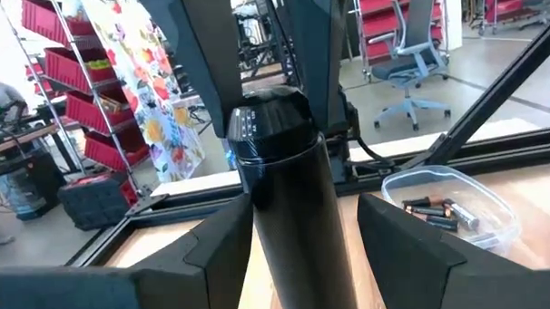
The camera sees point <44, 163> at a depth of 2.91 m.
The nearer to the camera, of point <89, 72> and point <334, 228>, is point <334, 228>.
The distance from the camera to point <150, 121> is 2.30 m.
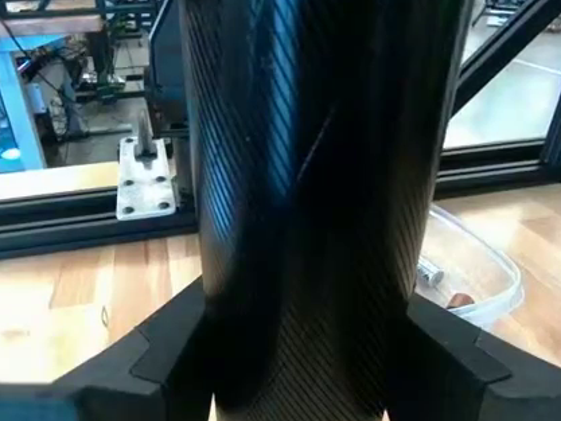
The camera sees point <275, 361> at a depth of 0.07 m.
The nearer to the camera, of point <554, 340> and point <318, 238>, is point <318, 238>.
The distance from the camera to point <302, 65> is 0.06 m.
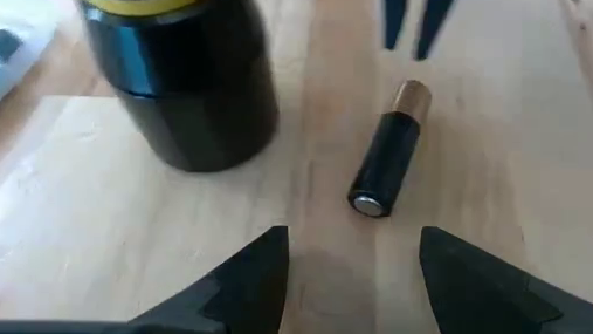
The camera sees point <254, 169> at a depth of 0.13 m.
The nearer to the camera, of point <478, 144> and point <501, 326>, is point <501, 326>.
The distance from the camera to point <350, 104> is 0.14 m.
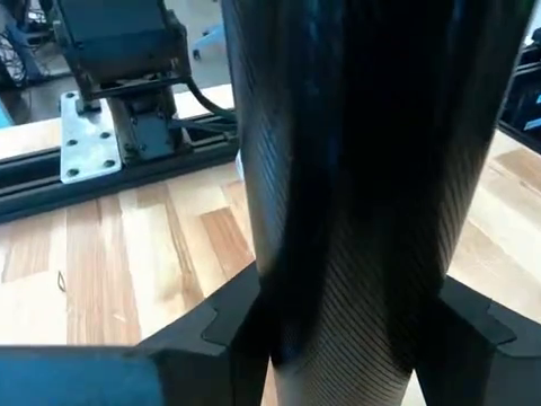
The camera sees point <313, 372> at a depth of 0.08 m.
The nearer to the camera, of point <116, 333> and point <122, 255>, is point <116, 333>.
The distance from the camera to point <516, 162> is 0.35 m.
